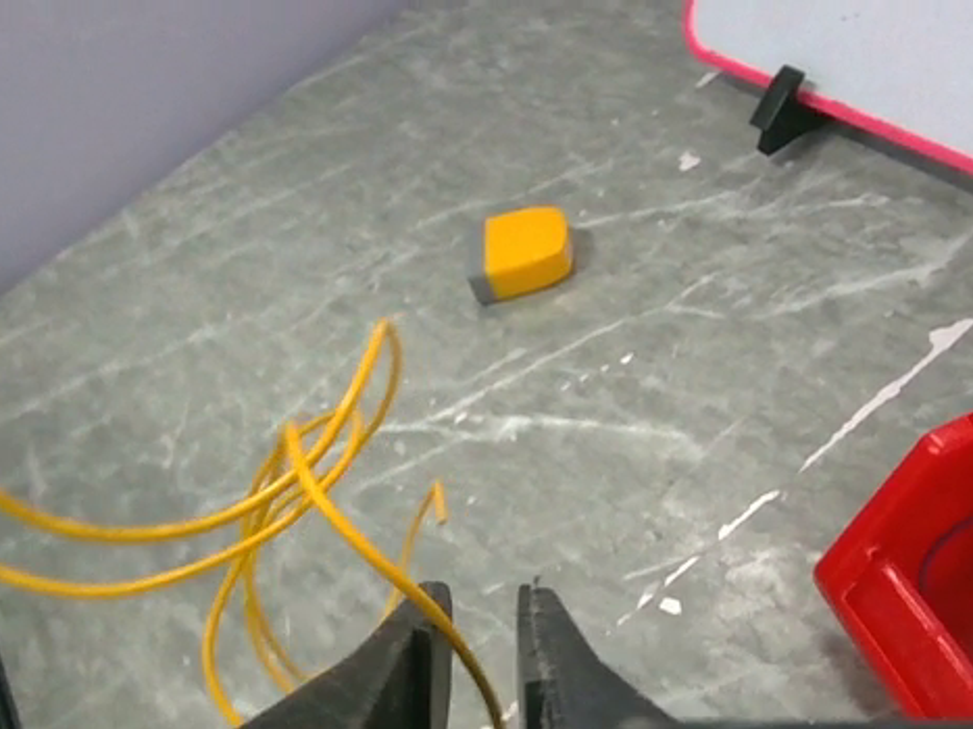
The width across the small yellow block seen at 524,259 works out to 49 mm.
